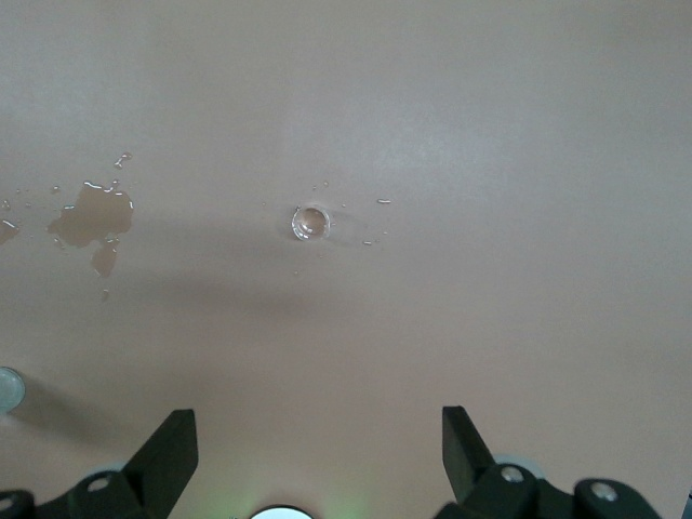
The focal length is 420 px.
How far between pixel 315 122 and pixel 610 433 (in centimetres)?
70.2

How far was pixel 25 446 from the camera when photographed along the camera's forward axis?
678 mm

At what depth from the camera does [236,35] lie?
57.6 centimetres

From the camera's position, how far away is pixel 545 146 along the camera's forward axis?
61.7cm

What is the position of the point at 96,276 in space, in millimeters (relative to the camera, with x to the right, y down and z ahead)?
(-383, 23, 633)

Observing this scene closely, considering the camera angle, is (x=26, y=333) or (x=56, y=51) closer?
(x=56, y=51)

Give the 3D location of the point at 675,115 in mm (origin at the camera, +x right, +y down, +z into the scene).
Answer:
(484, -216, 614)

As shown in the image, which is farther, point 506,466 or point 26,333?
point 26,333

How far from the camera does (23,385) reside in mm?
655

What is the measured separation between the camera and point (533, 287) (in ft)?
2.145

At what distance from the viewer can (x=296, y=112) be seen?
0.598 meters

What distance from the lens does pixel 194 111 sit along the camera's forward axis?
594 millimetres

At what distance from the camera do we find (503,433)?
2.286 feet

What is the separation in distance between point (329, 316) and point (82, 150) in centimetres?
43.4

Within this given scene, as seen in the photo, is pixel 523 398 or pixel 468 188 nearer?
pixel 468 188

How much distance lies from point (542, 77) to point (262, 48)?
0.402 m

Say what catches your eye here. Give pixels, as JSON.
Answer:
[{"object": "small clear glass", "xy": [310, 222]}]

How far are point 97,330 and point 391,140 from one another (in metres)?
0.537
